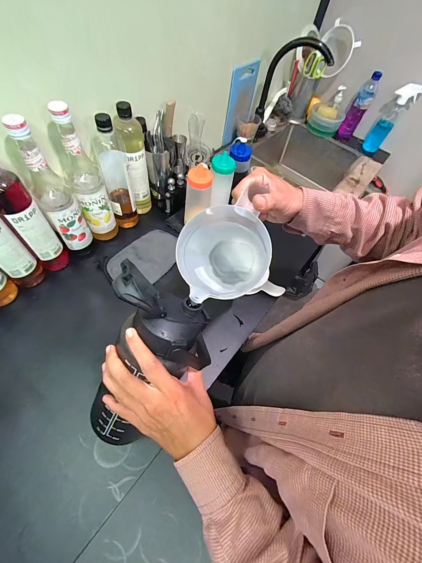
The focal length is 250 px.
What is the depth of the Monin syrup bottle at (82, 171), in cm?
54.5
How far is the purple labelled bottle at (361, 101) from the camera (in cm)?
102.4
